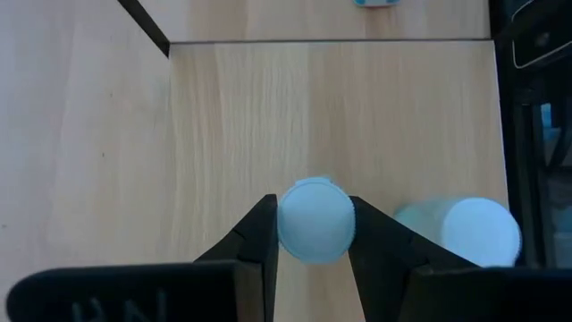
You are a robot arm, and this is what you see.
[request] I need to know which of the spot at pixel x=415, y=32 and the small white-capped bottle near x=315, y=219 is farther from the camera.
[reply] The spot at pixel x=415, y=32
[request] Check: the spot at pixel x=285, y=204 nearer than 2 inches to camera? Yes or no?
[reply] No
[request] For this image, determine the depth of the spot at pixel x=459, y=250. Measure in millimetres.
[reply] Approximately 99 millimetres
